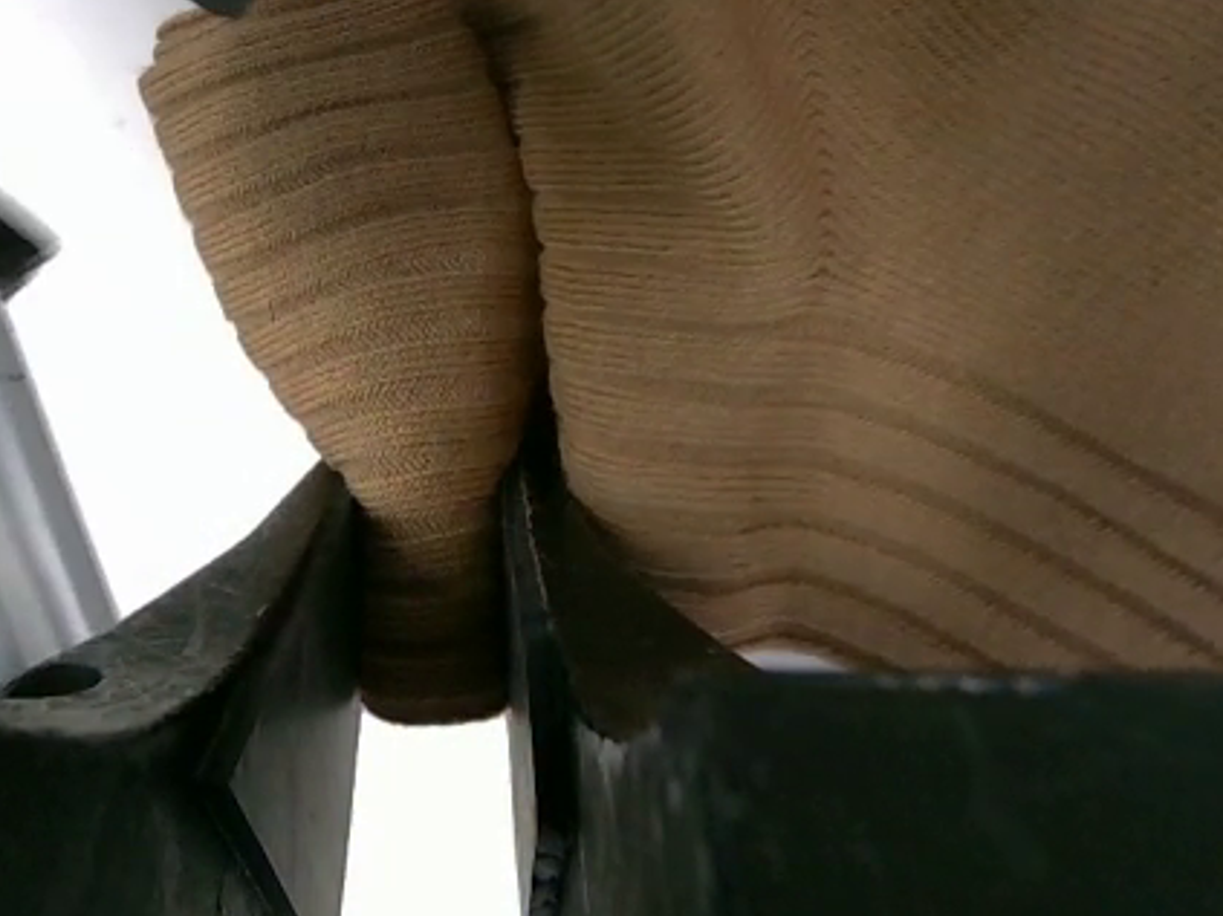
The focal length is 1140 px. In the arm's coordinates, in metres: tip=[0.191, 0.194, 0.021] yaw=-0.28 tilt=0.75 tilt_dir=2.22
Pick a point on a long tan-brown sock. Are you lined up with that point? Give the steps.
Long tan-brown sock: pixel (946, 157)
Where the gripper would land if lowered vertically: (499, 424)
Error right in the picture: about 0.055 m
Error up in the picture: about 0.051 m
Picture right, in the arm's axes = (cos(yaw), sin(yaw)) = (cos(-0.28), sin(-0.28)) = (0.961, -0.276)
Picture up, in the arm's axes = (-sin(yaw), cos(yaw)) = (0.276, 0.961)
Move = error right * picture right + error up * picture up = 0.055 * (0.961, -0.276) + 0.051 * (0.276, 0.961) = (0.067, 0.034) m
Target = tip + move = (0.191, 0.194) + (0.067, 0.034) = (0.258, 0.228) m
Length of the move = sqrt(0.067^2 + 0.034^2) = 0.075 m
Lined up (within 0.02 m)? 0.075 >= 0.02, so no
